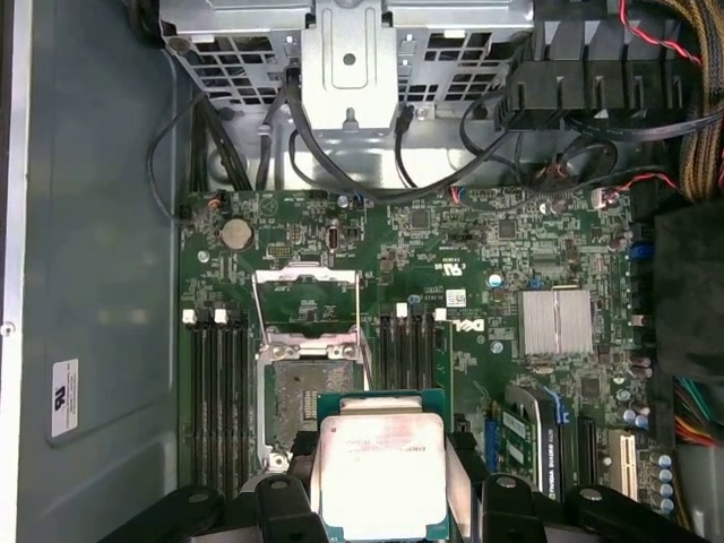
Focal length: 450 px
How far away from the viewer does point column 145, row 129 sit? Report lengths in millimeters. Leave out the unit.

262

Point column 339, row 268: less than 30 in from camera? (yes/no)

Yes.

